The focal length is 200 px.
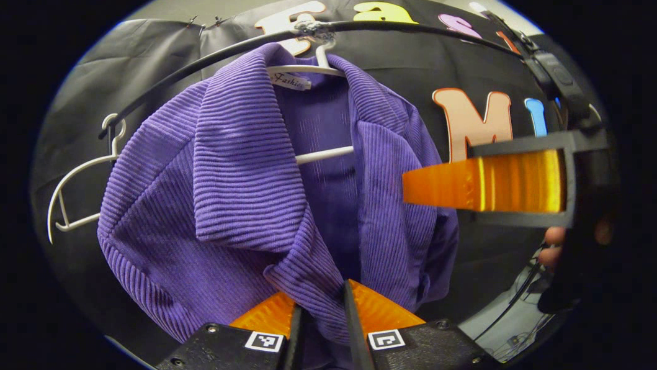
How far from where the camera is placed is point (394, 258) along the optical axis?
153 millimetres

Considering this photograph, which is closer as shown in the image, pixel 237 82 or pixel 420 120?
pixel 237 82

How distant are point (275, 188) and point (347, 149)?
0.093 metres

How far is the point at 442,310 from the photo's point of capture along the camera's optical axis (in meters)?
0.482

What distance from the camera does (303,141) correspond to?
0.583ft

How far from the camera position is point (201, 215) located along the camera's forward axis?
7.7 centimetres

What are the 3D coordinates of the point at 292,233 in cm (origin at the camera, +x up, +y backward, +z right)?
(-2.8, -9.5, -1.8)

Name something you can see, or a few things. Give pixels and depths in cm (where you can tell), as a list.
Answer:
- black curved rail (188,71): 15.7 cm
- purple ribbed jacket (250,182): 9.2 cm
- empty white hanger (82,189)

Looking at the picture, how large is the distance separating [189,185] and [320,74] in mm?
162

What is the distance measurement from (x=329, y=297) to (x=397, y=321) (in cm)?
4.8

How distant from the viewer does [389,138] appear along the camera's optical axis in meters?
0.158

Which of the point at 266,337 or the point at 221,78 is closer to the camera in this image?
the point at 266,337

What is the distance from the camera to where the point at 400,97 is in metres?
0.219

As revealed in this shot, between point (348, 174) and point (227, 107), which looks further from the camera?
point (348, 174)

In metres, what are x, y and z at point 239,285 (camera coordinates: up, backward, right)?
(-0.066, -0.094, -0.052)

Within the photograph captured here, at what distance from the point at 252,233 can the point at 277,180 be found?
32 mm

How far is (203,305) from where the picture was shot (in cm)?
8.2

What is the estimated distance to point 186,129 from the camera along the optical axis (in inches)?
3.29
